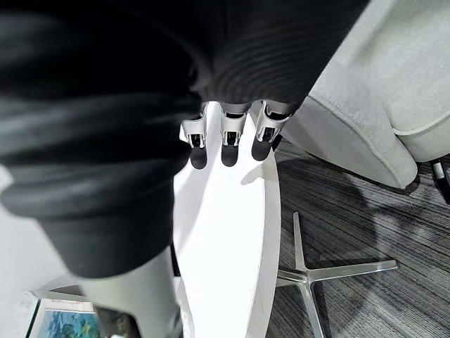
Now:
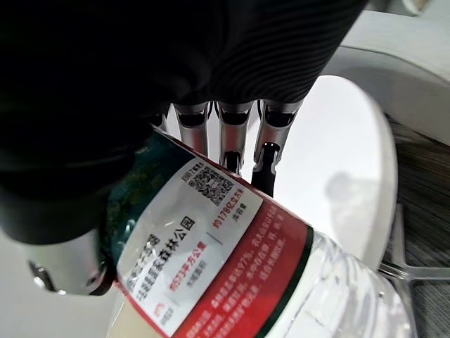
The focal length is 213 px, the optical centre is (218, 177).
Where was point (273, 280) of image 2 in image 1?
out of view
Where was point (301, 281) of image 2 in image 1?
out of view
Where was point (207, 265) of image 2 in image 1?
out of view
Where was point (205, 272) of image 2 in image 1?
out of view
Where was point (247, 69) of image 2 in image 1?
on the gripper
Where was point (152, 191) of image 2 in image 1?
moved
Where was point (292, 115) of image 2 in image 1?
on the gripper
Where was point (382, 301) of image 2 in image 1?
out of view
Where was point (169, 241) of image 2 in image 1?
out of view
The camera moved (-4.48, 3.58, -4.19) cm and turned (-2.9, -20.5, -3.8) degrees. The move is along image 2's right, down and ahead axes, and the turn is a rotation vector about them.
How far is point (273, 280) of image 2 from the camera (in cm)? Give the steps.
Same point in image 1: out of view, so can't triangulate
Estimated depth ≈ 6.3 cm
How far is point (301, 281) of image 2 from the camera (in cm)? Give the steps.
Same point in image 1: out of view, so can't triangulate
Estimated depth ≈ 6.3 cm
